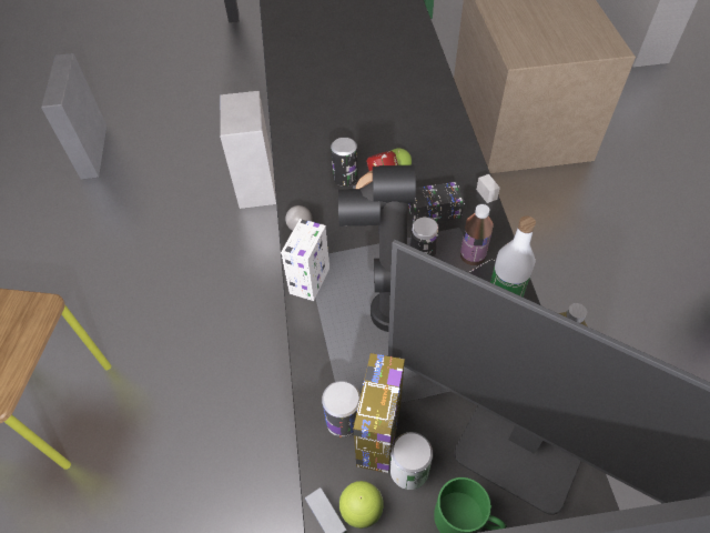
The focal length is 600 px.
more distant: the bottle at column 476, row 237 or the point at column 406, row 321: the bottle at column 476, row 237
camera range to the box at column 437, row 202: 4.9 feet
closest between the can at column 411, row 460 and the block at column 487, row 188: the can
